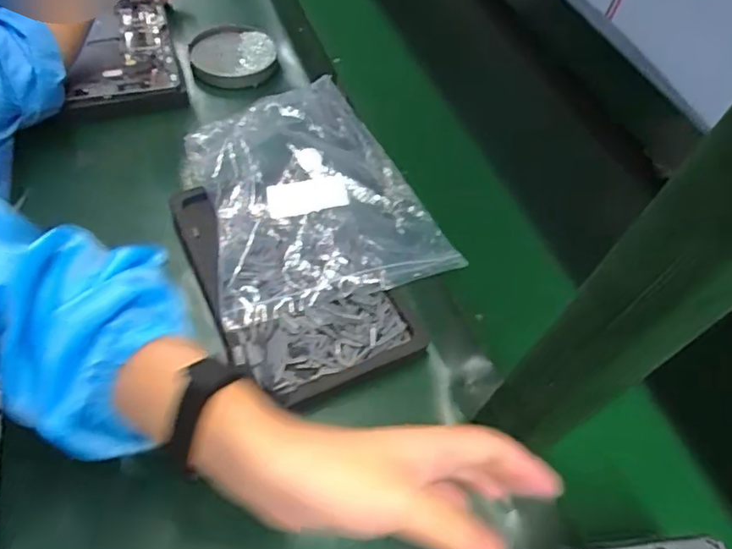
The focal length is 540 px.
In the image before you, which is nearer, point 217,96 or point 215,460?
point 215,460

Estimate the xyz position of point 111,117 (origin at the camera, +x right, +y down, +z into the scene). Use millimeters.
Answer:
(-286, -176, 583)

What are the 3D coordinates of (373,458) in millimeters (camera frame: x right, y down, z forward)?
(3, 84, 253)

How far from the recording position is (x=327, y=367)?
0.442 meters

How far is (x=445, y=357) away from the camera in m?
0.477

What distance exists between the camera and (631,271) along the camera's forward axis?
10.22 inches

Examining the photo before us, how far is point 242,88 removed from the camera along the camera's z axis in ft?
2.124

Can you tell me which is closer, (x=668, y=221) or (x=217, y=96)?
(x=668, y=221)

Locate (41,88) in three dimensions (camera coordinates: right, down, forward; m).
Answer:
(-0.324, -0.185, 0.511)

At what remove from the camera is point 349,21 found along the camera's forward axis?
2.826 feet

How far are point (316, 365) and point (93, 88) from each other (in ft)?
1.367

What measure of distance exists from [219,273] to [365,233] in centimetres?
13.8

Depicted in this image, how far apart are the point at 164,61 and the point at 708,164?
23.21 inches

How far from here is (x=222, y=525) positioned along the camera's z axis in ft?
1.267

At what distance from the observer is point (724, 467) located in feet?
1.891

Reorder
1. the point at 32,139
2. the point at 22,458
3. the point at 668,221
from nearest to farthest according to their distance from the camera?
the point at 668,221 → the point at 22,458 → the point at 32,139

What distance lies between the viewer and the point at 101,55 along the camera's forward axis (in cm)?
62.3

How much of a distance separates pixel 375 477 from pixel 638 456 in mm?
296

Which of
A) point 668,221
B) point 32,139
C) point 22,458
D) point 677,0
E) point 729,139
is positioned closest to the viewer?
point 729,139

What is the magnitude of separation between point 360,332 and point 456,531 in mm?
225

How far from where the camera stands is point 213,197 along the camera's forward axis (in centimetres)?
51.6

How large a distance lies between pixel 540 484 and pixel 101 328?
251 mm

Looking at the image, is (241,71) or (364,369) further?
(241,71)
